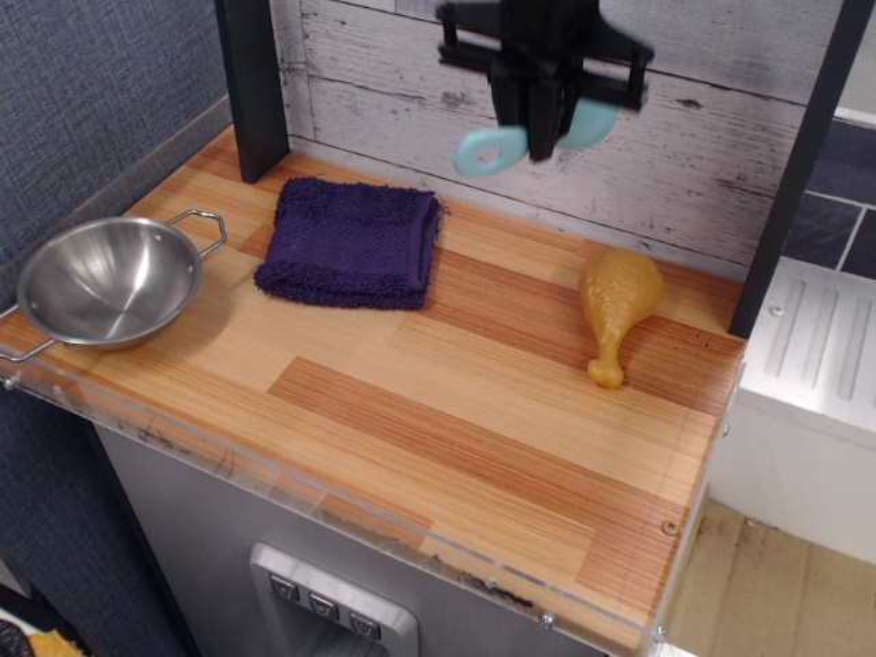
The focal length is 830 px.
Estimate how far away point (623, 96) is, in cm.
36.6
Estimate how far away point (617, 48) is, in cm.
35.4
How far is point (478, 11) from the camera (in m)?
0.379
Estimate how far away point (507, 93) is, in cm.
38.6
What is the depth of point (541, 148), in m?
0.404
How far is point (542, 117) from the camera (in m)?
0.386
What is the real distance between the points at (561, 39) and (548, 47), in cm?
0.7
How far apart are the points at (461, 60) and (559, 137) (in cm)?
5.9
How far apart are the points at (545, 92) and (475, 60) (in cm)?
4.1
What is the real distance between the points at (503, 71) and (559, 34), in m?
0.034
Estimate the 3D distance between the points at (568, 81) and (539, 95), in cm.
1.5
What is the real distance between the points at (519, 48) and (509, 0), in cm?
2.1
